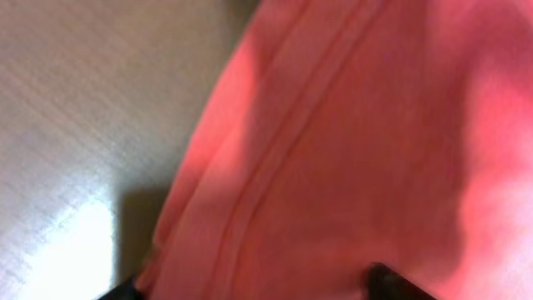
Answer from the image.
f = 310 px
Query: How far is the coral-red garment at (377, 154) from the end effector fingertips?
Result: 0.055 metres
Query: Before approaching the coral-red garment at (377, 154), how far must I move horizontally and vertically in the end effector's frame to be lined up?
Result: right 0.038 metres, up 0.032 metres
